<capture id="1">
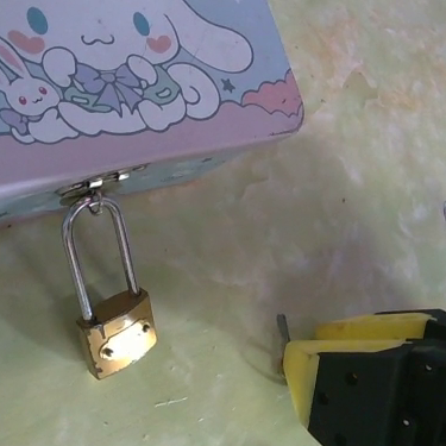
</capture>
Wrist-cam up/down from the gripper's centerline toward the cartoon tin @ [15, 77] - Up
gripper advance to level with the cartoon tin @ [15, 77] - 0.05 m
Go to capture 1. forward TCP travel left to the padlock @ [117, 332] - 0.06 m
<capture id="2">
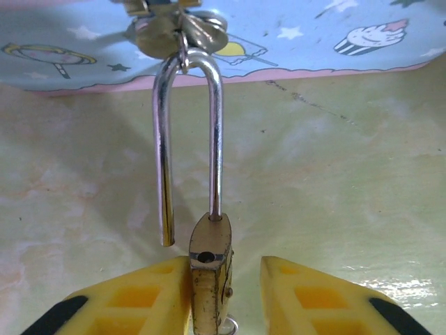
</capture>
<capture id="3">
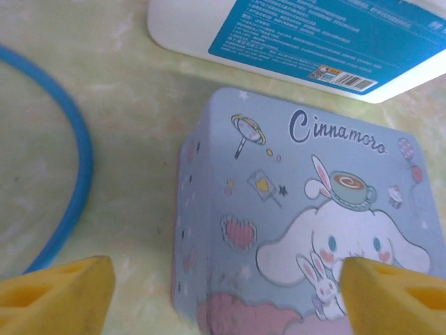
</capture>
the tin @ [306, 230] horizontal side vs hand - Right
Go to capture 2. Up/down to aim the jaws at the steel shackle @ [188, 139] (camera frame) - Up
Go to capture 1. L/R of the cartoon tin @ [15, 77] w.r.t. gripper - Left
